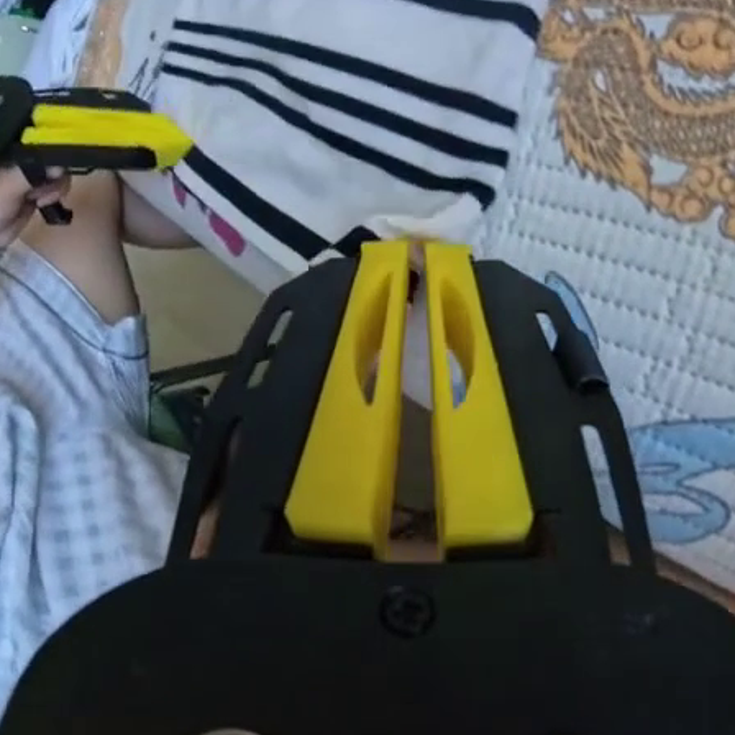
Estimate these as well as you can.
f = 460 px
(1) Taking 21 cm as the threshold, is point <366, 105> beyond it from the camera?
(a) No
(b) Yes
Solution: (a)
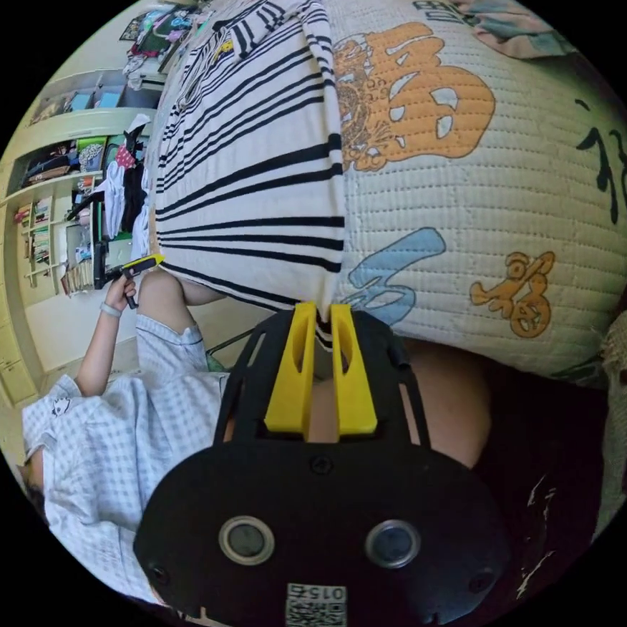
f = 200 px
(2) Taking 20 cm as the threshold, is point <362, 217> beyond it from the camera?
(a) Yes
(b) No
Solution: (b)
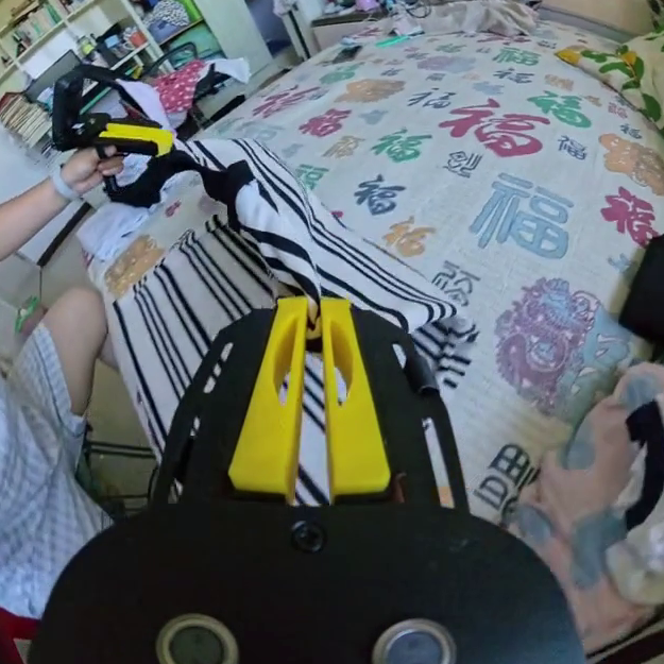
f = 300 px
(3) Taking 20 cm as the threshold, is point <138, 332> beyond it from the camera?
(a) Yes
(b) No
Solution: (a)
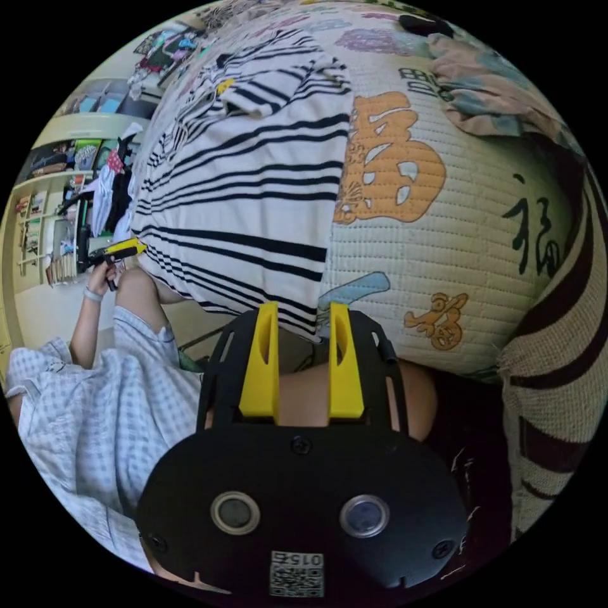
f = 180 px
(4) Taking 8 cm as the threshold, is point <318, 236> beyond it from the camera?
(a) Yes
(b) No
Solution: (a)
